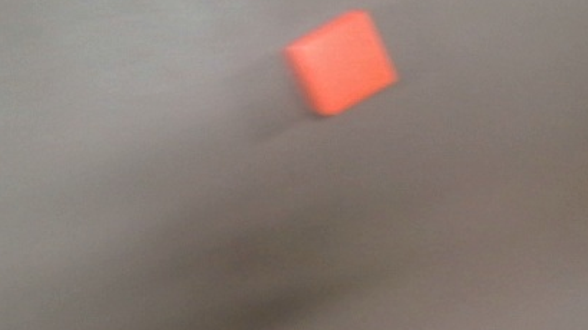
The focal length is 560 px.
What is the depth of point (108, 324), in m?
0.409
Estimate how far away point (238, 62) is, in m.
0.379
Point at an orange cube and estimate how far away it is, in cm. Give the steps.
Location: (342, 63)
Opposite edges: (300, 83), (382, 42)
Span in pixels = sqrt((382 - 300)^2 + (83 - 42)^2) = 92 px
True span: about 5.9 cm
Depth = focal length * true span / span in pixels = 560 * 5.9 / 92 = 35.9 cm
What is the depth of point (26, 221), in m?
0.375
